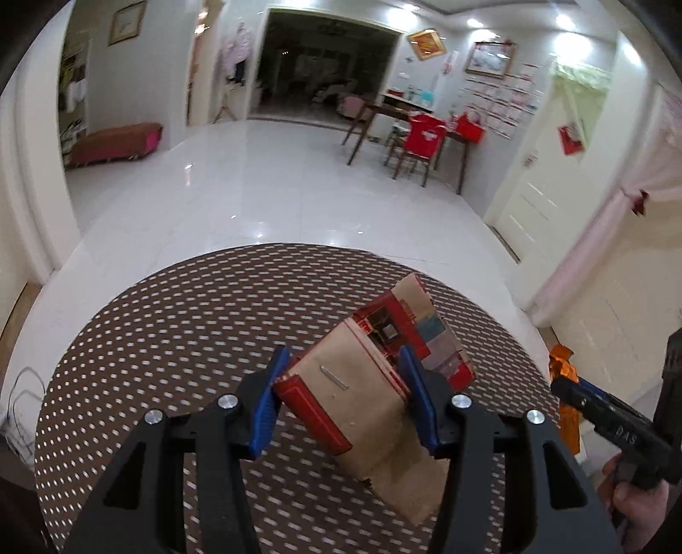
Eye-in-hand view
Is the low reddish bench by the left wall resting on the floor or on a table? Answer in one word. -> Floor
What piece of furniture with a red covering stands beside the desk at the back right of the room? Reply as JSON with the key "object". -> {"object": "chair"}
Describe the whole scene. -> A gripper with blue-lined fingers is at a brown and red paper package over a round, dark surface patterned with pale dashes. Behind it is a bright room with a glossy white floor, a desk and a red-covered chair, and pictures on the walls. A hand holding another black device is visible at the lower right.
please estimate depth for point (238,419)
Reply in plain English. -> 7.1 centimetres, roughly.
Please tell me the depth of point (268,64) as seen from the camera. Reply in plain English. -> That's 318.9 centimetres.
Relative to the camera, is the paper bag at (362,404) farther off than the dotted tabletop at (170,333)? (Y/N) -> N
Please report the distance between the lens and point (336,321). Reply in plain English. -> Its depth is about 24.1 centimetres.
